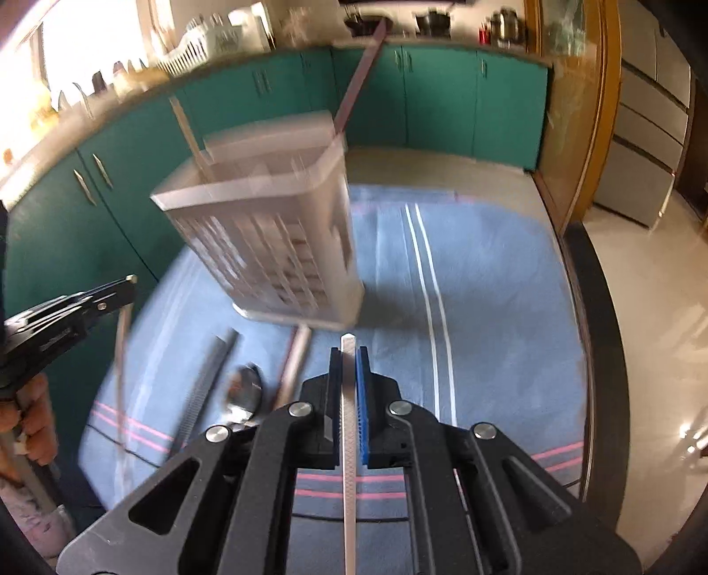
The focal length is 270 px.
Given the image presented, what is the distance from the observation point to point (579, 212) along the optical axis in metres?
0.970

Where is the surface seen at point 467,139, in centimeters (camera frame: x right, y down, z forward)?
(71.7, -90.6, 138.3)

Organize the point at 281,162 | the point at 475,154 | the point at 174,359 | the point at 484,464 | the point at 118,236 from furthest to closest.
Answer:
the point at 475,154 → the point at 118,236 → the point at 174,359 → the point at 281,162 → the point at 484,464

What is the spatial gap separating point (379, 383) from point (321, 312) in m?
0.160

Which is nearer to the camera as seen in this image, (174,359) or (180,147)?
(174,359)

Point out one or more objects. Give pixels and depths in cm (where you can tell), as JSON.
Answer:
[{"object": "spoon", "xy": [243, 389], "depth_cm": 21.5}, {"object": "white chopstick", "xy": [347, 442]}]

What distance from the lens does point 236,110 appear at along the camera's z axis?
0.757 m

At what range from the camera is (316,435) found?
0.235ft

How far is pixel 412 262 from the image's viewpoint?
0.305 m

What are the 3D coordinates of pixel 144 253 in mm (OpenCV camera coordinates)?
(-559, -90, 580)

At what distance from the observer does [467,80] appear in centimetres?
109.0

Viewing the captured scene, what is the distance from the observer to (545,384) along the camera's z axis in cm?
19.1

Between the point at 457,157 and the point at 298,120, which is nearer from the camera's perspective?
the point at 298,120

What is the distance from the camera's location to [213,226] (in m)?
0.178

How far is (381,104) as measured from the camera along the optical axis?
54.70 inches

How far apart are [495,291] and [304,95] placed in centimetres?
132.9

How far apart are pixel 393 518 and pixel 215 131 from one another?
998 mm

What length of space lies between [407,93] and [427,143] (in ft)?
1.163
